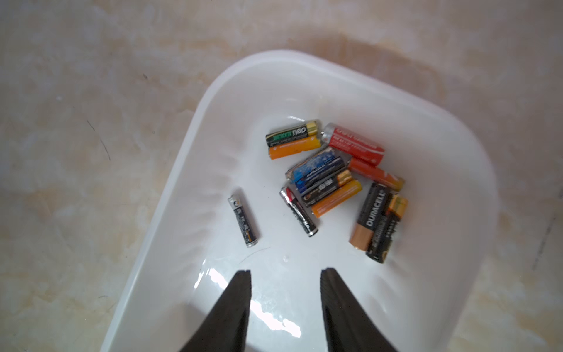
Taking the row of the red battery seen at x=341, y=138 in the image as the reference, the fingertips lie below it.
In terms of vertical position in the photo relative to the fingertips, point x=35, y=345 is further down.
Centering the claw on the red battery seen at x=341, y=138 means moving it 4.5 centimetres right and 4.1 centimetres up.
